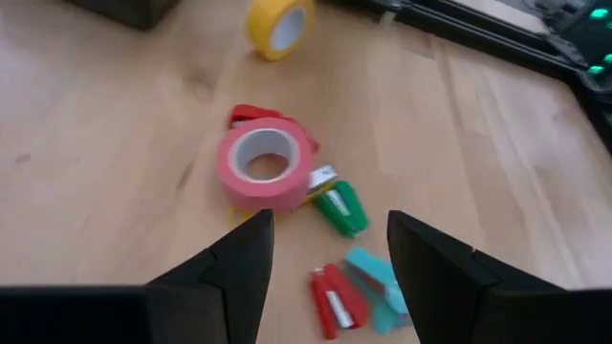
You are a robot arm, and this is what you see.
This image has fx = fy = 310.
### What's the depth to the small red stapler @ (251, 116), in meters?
0.225

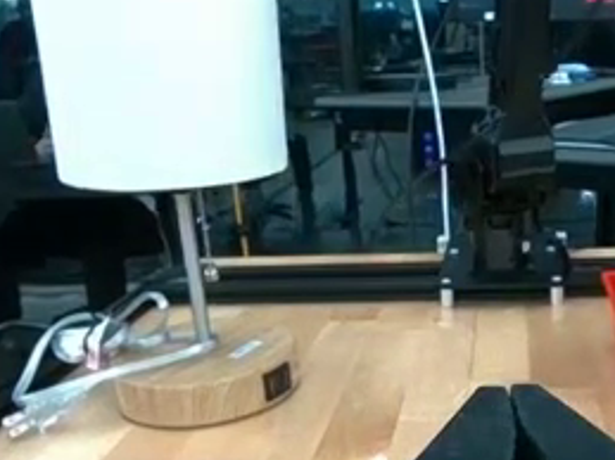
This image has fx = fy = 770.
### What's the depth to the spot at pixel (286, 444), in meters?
0.509

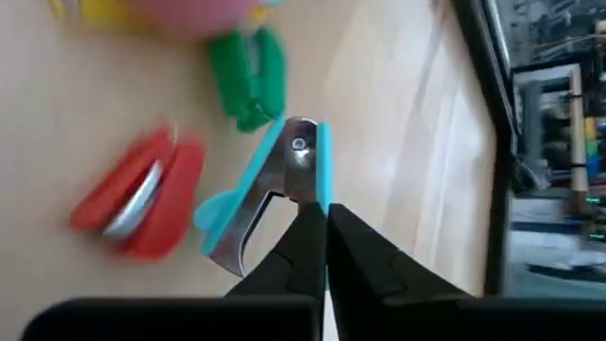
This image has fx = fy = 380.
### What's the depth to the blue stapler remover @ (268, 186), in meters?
0.123

